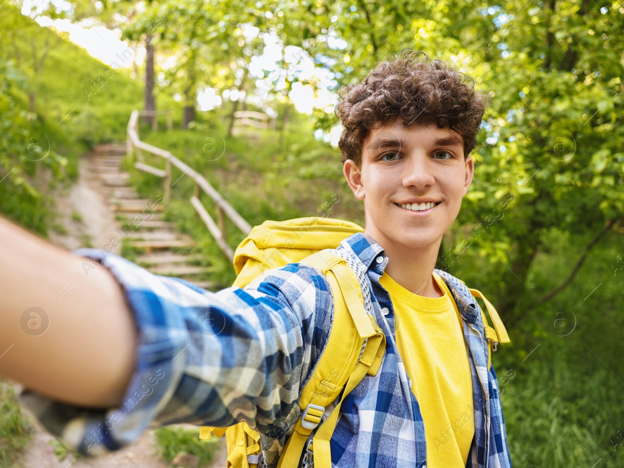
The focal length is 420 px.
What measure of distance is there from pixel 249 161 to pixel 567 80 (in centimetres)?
798

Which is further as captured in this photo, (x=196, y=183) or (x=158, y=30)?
(x=196, y=183)

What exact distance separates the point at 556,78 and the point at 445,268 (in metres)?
1.58

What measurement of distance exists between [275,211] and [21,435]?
4941 mm

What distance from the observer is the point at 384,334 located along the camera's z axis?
1054mm

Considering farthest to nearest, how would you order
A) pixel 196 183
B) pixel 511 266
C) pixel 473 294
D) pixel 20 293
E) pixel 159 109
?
pixel 159 109, pixel 196 183, pixel 511 266, pixel 473 294, pixel 20 293

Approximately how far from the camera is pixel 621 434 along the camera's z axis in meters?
3.63

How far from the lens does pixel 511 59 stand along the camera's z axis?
351cm

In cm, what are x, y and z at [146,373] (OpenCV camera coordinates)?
(-18, 16, 46)

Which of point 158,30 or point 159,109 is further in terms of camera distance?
point 159,109

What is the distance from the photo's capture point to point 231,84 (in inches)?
199

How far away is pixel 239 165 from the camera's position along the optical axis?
10.0 meters

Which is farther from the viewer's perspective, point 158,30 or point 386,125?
point 158,30

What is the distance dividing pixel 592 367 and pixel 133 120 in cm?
1029

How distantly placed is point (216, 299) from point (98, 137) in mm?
12694

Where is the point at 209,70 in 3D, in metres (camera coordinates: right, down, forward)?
(-1.50, -2.39, 6.15)

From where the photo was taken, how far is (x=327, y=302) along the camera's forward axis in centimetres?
95

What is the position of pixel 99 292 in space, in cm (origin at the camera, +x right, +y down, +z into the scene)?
(-23, 6, 46)

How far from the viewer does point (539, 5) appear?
14.2 feet

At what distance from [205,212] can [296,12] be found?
4.01 m

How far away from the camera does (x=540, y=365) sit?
4.45 metres

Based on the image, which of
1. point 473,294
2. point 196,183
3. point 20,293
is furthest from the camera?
point 196,183

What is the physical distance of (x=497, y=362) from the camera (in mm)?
4198
